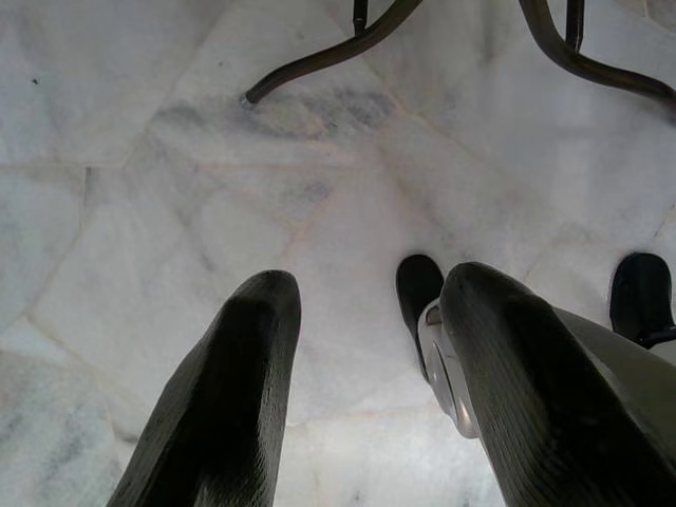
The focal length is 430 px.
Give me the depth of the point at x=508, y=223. Roughly 65.3 cm
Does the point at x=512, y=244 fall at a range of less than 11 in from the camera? No
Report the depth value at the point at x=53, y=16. Roughly 78.3 cm
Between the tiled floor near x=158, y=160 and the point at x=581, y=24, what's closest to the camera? The point at x=581, y=24
